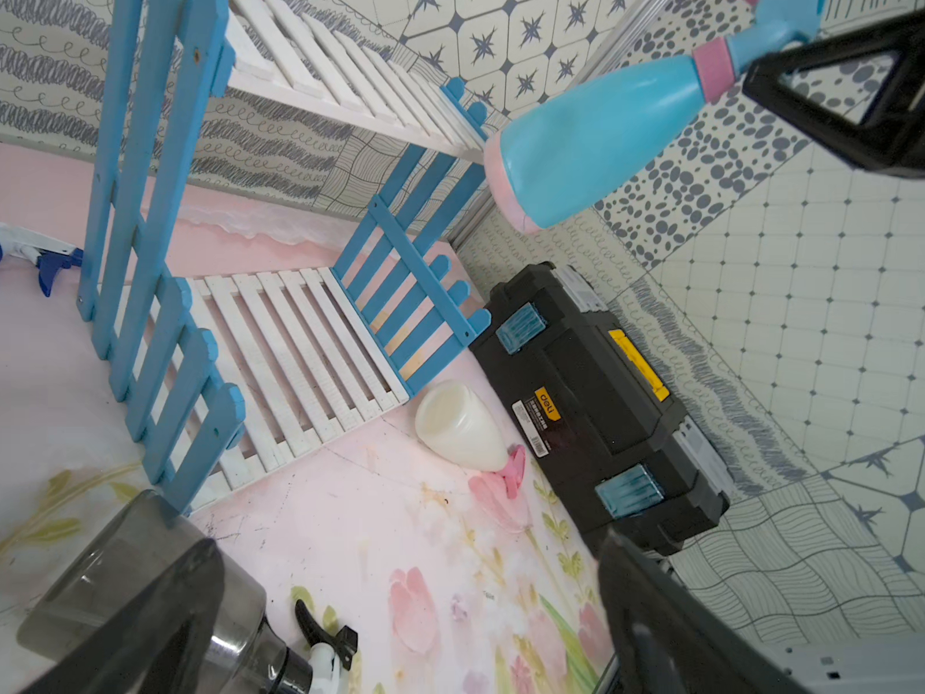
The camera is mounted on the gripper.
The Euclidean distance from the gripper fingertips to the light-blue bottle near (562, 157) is 264 mm.
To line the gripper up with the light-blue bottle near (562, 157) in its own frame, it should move 106 mm right and 70 mm up.
